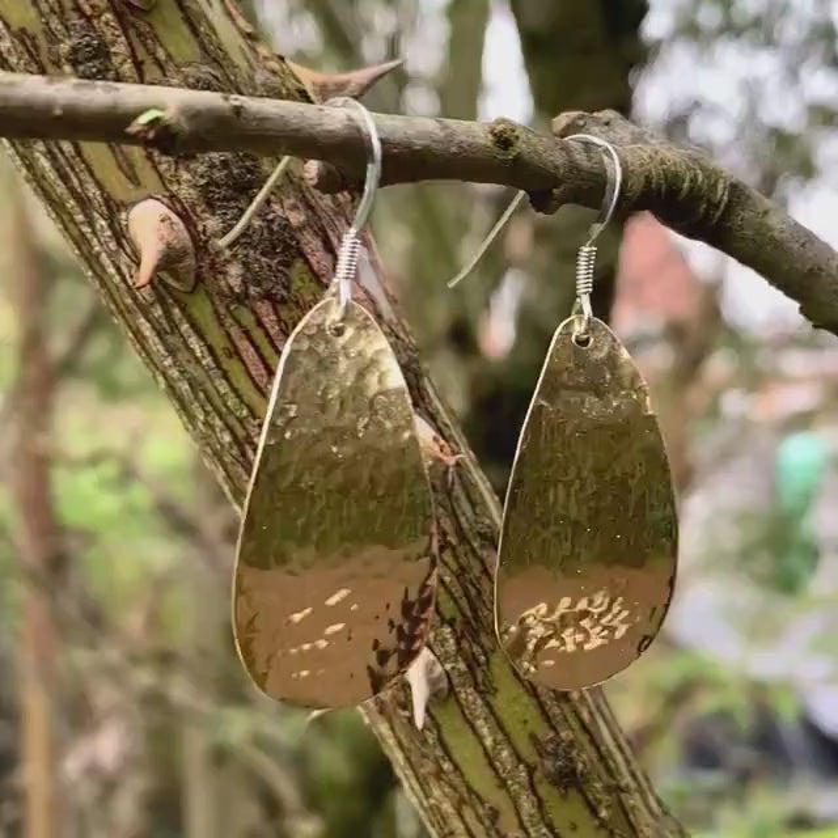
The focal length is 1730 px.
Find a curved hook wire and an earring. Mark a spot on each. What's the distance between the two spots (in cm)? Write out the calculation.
Curved hook wire: pixel (364, 206), depth ≈ 15.9 cm
Earring: pixel (338, 507), depth ≈ 16.3 cm
Difference in the image plane ≈ 2.8 cm
Depth difference = 16.3 - 15.9 = 0.4 cm
Distance = sqrt(difference in the image plane^2 + depth difference^2) = sqrt(2.8^2 + 0.4^2) = 2.8 cm
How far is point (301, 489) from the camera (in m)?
0.162
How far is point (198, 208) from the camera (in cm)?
19.3
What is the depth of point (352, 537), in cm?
16.3
